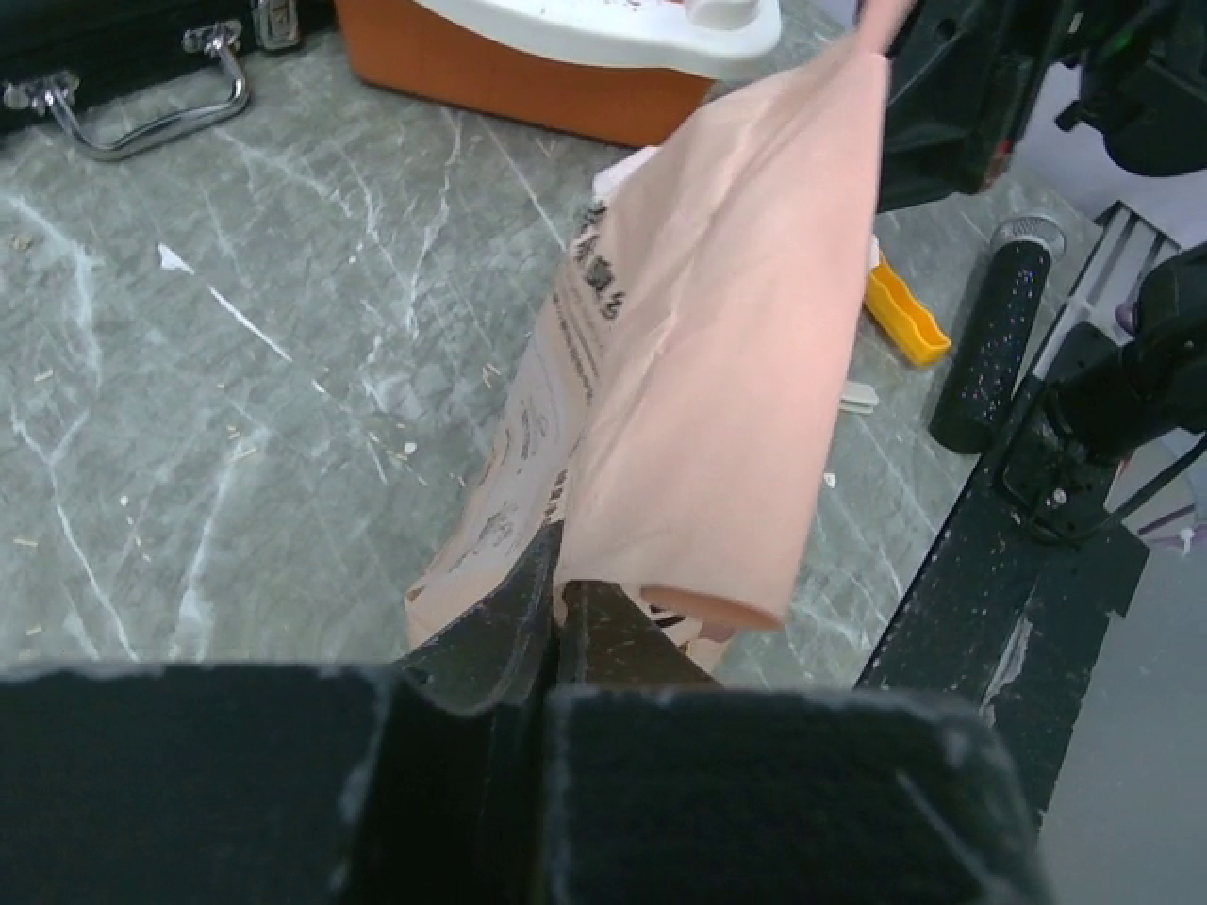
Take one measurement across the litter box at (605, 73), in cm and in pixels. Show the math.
Actual size ≈ 24.7 cm
Opposite edges: (357, 73), (755, 73)
Apparent size = 755 - 357 = 398 px
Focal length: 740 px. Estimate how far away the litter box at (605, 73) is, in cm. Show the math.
Depth = focal length · actual size / apparent size = 740 · 24.7 / 398 = 45.9 cm
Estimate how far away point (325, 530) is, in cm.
34.7
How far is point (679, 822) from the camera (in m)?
0.030
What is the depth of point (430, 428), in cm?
38.4
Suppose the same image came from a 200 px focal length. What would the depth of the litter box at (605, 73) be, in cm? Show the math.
Depth = focal length · actual size / apparent size = 200 · 24.7 / 398 = 12.4 cm
